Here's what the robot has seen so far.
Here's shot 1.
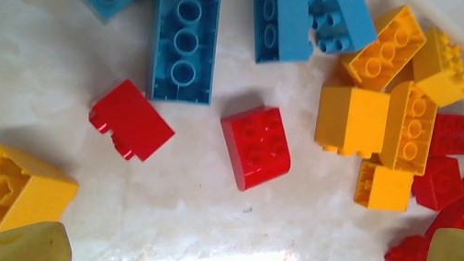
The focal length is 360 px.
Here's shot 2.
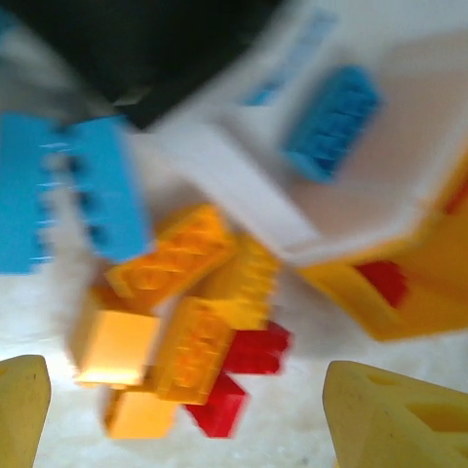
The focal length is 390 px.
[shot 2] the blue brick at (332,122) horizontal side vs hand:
right
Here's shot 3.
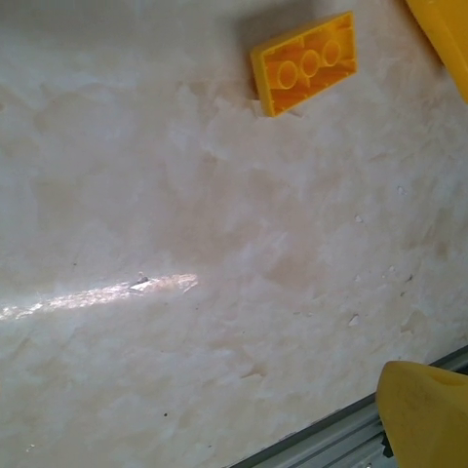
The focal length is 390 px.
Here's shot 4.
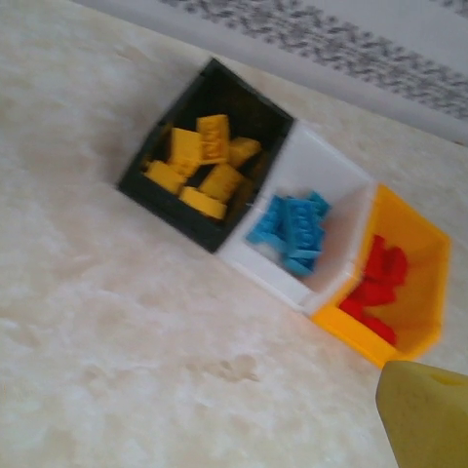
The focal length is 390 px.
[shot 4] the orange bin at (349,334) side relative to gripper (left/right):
right
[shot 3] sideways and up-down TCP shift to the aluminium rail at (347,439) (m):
right: 0.17 / down: 0.30
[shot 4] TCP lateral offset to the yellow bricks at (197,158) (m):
right: 0.01
